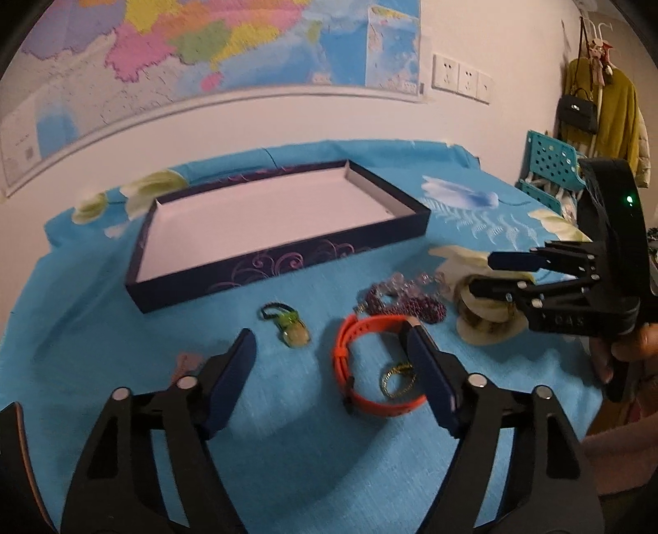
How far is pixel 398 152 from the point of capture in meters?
0.481

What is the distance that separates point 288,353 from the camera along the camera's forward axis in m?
0.154

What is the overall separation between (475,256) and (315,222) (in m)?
0.181

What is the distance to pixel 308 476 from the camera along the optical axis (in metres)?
0.094

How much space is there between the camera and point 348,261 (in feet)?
0.753

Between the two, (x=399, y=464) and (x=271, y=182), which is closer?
(x=399, y=464)

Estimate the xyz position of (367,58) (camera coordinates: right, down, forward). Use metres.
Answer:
(0.069, -0.386, 0.354)

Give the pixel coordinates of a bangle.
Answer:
[485,312]

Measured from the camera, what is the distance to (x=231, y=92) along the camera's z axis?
0.312 metres

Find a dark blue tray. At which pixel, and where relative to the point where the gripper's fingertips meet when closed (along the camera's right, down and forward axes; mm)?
(288,263), offset (-35, -36, 77)

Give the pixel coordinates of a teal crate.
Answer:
(551, 164)

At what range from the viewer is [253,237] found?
9.95 inches

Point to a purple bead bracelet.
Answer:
(405, 296)

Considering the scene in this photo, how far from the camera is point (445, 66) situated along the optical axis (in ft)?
1.332

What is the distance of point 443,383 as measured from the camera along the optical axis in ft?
0.236

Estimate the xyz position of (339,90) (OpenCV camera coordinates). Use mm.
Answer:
(15, -315, 379)

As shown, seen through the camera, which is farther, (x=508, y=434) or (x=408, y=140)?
(x=408, y=140)

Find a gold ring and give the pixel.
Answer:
(397,376)

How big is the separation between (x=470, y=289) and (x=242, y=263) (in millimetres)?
183

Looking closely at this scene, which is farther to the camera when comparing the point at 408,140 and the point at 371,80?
the point at 408,140

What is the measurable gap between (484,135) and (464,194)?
1.370 feet

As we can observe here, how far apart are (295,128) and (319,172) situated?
113mm

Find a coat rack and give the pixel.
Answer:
(599, 101)
